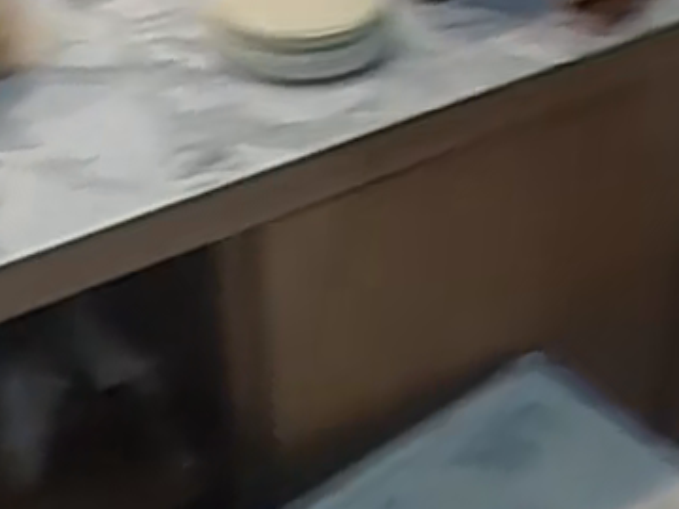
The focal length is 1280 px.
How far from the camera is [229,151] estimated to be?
850 mm

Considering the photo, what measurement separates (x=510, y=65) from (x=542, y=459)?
12.85 inches

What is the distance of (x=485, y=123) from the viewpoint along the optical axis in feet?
3.02

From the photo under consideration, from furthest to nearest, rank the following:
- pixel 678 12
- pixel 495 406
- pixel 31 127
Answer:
1. pixel 495 406
2. pixel 678 12
3. pixel 31 127

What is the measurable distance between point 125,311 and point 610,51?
441 millimetres

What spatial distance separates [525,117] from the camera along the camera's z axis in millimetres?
940

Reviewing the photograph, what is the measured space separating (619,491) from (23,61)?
55.9cm

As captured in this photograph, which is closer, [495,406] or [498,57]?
[498,57]

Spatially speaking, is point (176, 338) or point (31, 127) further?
point (176, 338)

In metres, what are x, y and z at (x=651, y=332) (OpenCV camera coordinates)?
(0.267, 0.066, 1.133)

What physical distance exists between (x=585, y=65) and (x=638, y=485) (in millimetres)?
328

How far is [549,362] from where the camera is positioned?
1.11 metres

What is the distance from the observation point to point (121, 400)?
1.11 m

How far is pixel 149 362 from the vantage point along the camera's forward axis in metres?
1.11

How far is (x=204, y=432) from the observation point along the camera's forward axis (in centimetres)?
114.6

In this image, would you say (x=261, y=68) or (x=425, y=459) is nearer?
(x=261, y=68)

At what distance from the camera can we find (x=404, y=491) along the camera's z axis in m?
1.02

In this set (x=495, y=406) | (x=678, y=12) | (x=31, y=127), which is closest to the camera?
(x=31, y=127)

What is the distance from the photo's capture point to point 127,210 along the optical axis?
2.671 ft

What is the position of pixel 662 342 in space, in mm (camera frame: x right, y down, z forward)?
(278, 75, 1143)

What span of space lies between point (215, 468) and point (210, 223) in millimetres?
363

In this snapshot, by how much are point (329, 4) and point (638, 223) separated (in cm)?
31.6

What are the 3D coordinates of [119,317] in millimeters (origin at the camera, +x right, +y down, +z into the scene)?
(-185, 53, 1072)
